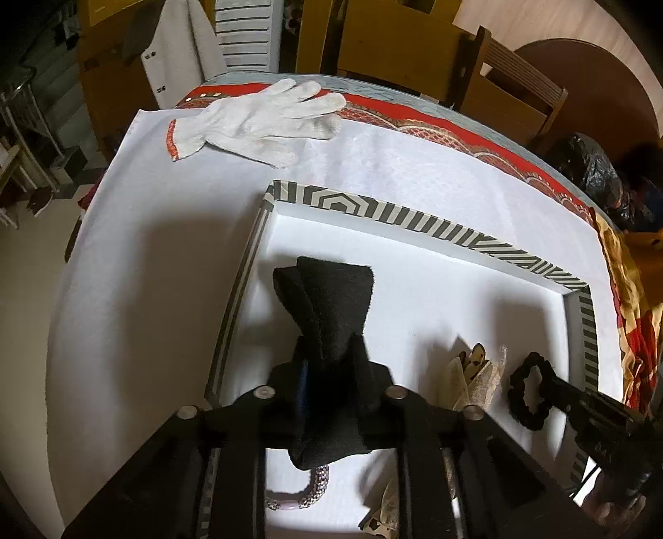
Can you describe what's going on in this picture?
A dark gripper reaches over a white tray with a striped rim, holding a folded black cloth item, while a white glove lies on the cloth-covered table behind it and wooden chairs stand in the background.
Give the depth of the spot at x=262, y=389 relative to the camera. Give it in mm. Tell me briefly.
It's roughly 80 millimeters from the lens.
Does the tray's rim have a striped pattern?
Yes, the rim has dark and light stripes.
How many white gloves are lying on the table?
There is one white glove on the table.
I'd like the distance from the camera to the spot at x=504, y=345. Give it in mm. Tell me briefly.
The depth is 166 millimeters.
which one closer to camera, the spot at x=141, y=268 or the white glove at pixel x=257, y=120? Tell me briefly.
The spot at x=141, y=268 sits closer.
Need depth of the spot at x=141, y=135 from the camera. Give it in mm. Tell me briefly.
194 millimeters.
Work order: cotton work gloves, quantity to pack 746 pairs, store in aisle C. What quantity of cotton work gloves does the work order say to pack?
The work order says to pack 746 pairs.
